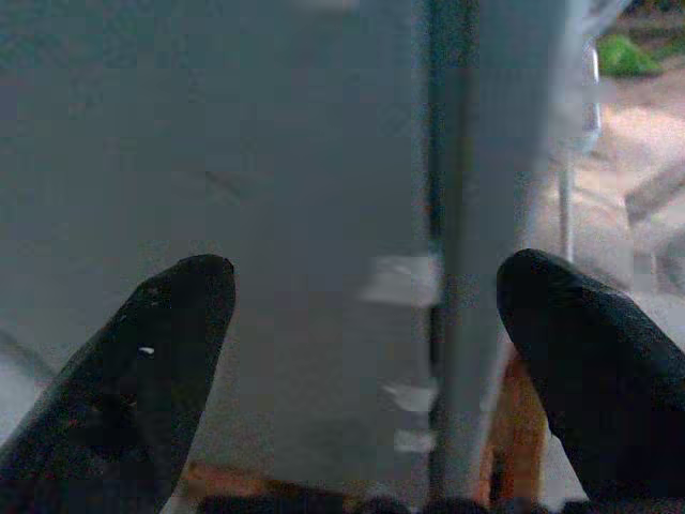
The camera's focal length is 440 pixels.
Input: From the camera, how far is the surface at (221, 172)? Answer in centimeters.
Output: about 16.6 centimeters
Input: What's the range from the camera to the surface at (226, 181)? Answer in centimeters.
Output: about 16.9 centimeters
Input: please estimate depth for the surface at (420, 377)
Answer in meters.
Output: about 0.276 meters
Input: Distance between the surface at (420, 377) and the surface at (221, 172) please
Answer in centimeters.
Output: about 18.0 centimeters
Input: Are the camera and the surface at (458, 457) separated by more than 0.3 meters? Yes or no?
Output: yes
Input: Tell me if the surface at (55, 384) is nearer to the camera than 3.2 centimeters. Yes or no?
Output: no
